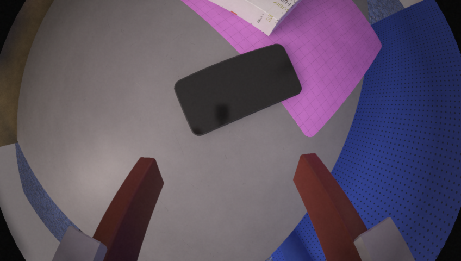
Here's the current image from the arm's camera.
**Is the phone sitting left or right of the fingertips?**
right

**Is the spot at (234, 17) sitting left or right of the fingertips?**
right

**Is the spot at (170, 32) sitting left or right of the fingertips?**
left

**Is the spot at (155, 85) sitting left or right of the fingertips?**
left

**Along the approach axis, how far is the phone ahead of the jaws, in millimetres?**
110 mm

